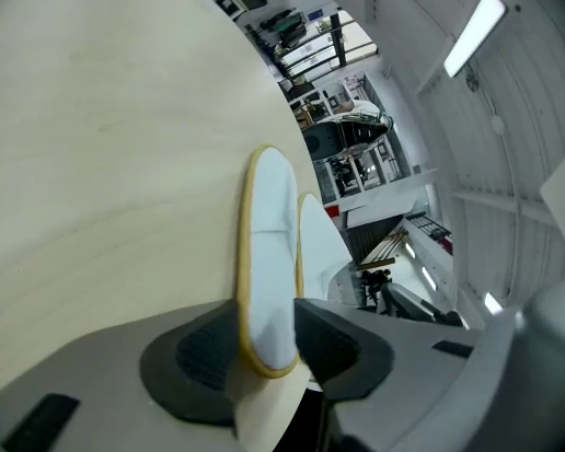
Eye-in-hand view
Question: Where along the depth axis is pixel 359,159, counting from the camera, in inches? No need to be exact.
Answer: 103 in

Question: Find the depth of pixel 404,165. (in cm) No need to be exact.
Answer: 237 cm

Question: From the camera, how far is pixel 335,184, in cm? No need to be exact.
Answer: 275 cm

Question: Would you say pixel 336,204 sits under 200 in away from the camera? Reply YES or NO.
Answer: YES

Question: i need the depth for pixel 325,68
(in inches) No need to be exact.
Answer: 222 in

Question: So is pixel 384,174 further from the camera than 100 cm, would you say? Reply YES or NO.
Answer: YES

